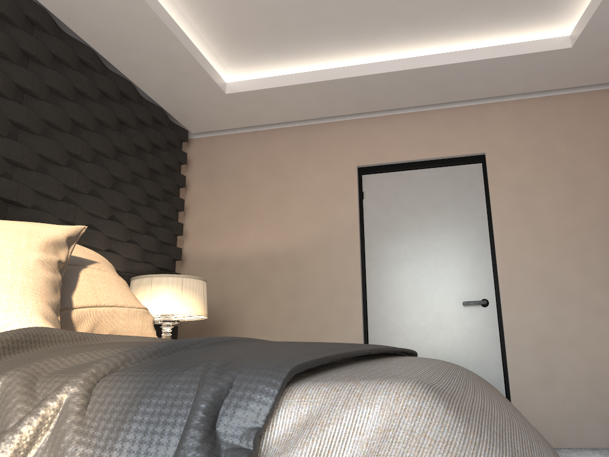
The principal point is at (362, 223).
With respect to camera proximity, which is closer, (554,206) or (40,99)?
(40,99)

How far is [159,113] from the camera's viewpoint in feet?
12.9

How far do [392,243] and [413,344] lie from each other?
77 cm

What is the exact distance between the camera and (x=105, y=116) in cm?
328

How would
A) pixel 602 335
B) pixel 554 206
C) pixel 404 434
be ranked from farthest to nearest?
1. pixel 554 206
2. pixel 602 335
3. pixel 404 434

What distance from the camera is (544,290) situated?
12.0 ft

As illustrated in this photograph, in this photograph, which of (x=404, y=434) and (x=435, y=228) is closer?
(x=404, y=434)

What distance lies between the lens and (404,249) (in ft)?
13.0

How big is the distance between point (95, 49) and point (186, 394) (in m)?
3.31

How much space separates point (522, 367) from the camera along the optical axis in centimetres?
356

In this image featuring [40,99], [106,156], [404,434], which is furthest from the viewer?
[106,156]

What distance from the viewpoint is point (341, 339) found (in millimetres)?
3842

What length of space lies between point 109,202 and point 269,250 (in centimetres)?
125

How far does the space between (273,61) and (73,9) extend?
50.8 inches

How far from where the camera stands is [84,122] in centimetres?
307

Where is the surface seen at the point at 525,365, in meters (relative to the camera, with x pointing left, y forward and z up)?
(-1.11, 3.56, -0.96)

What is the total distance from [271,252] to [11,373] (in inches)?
140

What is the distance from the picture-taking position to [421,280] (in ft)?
12.8

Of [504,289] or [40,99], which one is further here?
[504,289]

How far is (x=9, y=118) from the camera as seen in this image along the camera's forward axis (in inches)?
101

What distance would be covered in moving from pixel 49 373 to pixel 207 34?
321cm

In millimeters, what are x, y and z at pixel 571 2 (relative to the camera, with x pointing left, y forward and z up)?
(-1297, 3231, 1362)

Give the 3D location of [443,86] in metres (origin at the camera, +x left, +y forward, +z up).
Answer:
(-0.59, 3.81, 0.99)
